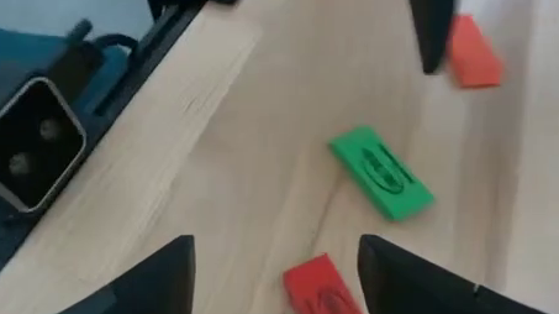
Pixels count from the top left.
Find the left/right offset of the red eraser @ (x=475, y=63) relative to the tips of the gripper. Give it in inches. Roughly is fine. Answer in a sentence.
Answer:
The side offset from the fingertips to the red eraser @ (x=475, y=63) works out to 4 in to the right.
Range to the red eraser @ (x=475, y=63)? Give it in inches. Roughly is fine. Answer in a sentence.
Answer:
By my estimate, the red eraser @ (x=475, y=63) is 8 in from the camera.
